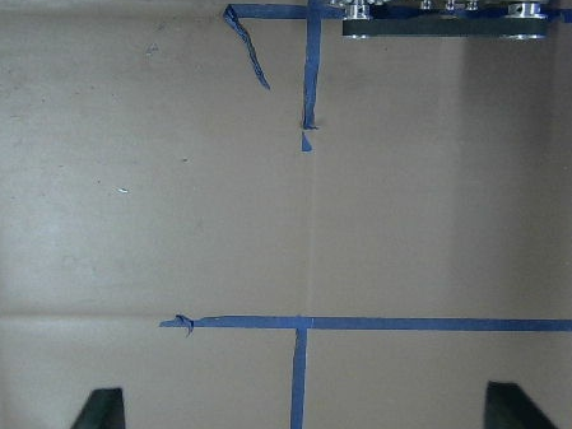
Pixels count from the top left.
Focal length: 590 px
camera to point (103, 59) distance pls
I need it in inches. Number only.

16.6

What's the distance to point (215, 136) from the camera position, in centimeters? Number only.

44.2

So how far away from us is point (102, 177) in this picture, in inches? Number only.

17.5

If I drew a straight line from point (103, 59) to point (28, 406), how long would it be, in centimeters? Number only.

29.2

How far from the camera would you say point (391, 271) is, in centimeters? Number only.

47.7

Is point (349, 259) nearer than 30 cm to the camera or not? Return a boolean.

false

